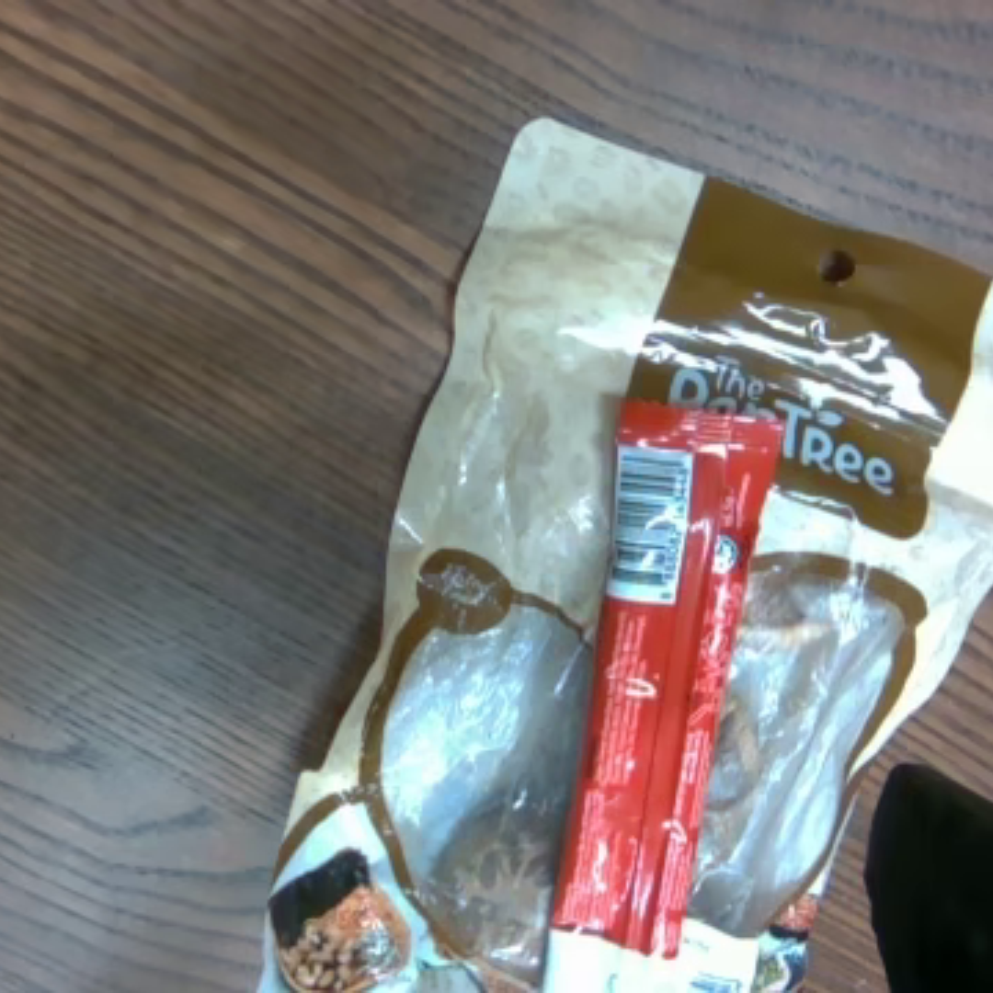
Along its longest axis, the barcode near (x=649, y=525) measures 3 cm.
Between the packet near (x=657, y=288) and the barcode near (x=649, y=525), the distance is 5 cm.
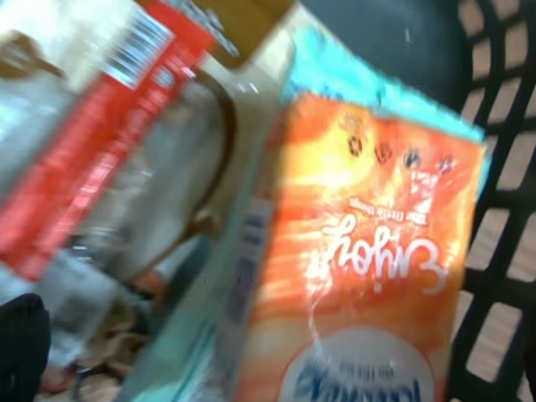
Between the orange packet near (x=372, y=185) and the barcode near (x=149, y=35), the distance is 14 cm.
